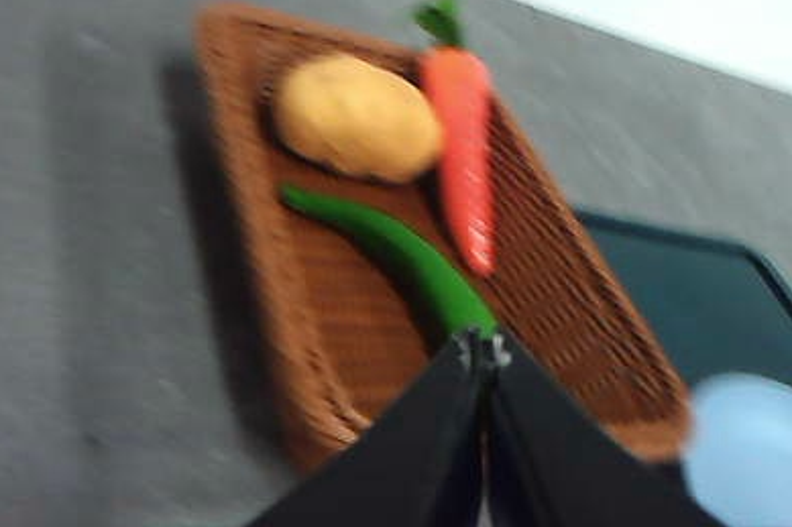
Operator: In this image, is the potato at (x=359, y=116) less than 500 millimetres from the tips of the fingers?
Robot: yes
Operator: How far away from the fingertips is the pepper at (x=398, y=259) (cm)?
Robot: roughly 31.8 centimetres
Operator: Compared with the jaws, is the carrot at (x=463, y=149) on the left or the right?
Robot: left
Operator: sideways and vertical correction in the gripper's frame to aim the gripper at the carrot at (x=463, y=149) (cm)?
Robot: 1.1 centimetres to the left, 9.7 centimetres down
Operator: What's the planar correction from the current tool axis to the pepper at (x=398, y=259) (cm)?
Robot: 4.1 centimetres to the left, 12.5 centimetres down
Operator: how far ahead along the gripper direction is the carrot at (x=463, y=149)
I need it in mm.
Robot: roughly 372 millimetres
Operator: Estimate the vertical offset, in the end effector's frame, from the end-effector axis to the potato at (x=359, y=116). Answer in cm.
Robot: 6.9 centimetres down
